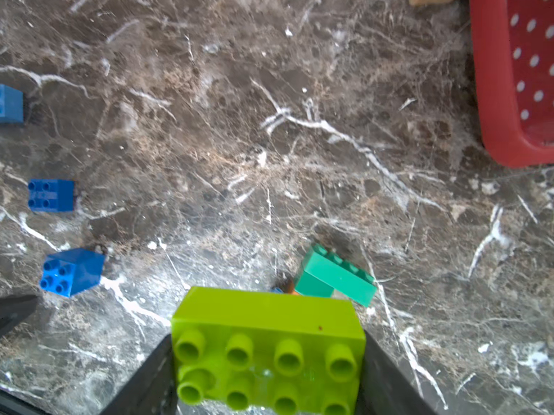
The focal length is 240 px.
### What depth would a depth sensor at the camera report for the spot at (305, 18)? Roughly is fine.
0.25 meters

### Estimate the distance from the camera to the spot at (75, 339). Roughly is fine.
0.26 meters

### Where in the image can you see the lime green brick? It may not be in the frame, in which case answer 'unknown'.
(266, 314)

